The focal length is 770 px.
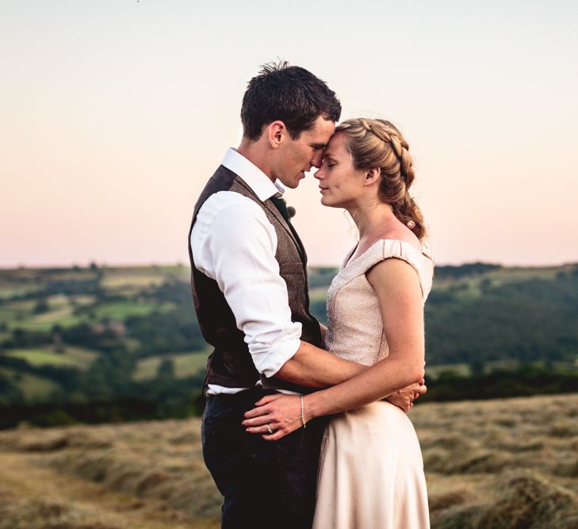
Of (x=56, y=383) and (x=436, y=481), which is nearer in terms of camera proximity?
(x=436, y=481)

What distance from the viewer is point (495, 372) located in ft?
92.2

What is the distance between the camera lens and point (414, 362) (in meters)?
2.36

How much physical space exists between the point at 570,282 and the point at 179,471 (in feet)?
216

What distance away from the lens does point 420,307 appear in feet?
7.93

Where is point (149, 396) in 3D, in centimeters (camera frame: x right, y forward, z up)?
(-735, 4038, -693)

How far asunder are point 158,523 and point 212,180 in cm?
736

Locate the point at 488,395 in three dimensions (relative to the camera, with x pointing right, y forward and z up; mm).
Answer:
(6311, 24203, -4132)

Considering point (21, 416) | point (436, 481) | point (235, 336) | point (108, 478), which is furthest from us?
point (21, 416)

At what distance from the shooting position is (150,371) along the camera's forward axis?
168 ft

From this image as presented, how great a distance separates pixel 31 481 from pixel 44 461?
1411 millimetres

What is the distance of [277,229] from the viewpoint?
93.9 inches

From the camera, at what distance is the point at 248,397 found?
2.41 meters

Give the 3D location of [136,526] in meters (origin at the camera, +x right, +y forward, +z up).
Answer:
(-1.67, 8.38, -2.86)

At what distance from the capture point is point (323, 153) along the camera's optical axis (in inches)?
105

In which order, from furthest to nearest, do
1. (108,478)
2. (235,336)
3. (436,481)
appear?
(108,478), (436,481), (235,336)

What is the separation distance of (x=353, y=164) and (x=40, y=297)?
64846 millimetres

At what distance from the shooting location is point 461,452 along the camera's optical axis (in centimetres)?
1068

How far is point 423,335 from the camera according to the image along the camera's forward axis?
2410mm

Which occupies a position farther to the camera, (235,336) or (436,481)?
(436,481)

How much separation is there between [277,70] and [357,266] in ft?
2.29

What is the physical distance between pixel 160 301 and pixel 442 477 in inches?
2114
